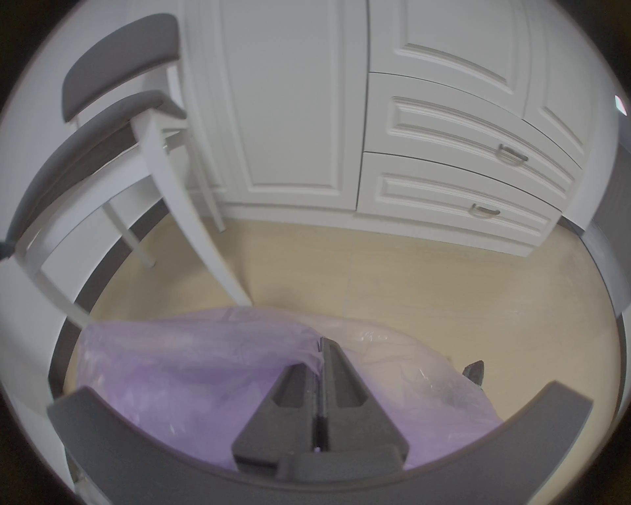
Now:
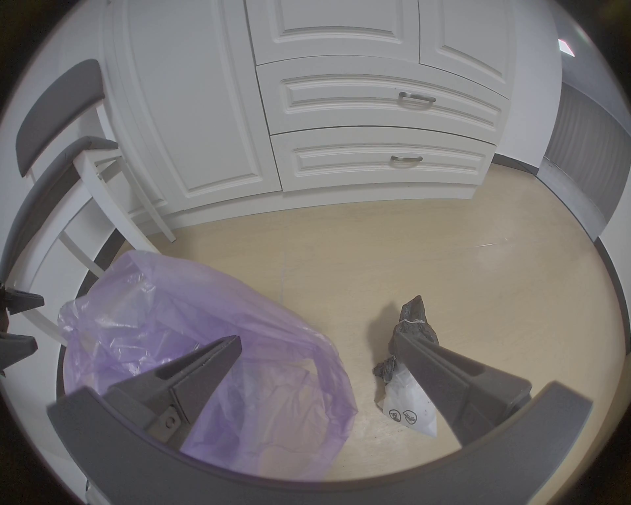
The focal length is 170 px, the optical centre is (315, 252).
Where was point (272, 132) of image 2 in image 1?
[367, 149]
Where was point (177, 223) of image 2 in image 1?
[231, 213]
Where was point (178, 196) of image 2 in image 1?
[240, 187]
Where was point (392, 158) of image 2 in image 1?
[474, 206]
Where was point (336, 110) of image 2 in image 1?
[438, 145]
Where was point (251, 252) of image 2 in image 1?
[312, 269]
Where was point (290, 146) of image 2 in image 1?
[380, 168]
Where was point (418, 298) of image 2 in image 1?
[480, 363]
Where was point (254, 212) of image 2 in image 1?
[317, 224]
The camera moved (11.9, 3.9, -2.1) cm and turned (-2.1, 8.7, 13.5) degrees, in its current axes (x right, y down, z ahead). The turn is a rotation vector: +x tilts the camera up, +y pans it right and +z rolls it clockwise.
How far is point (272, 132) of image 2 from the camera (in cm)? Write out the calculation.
In image 1: (367, 149)
Lens distortion: too large to triangulate
Depth ~ 38.4 cm
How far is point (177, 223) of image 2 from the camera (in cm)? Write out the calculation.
In image 1: (231, 213)
Lens distortion: too large to triangulate
Depth ~ 59.8 cm
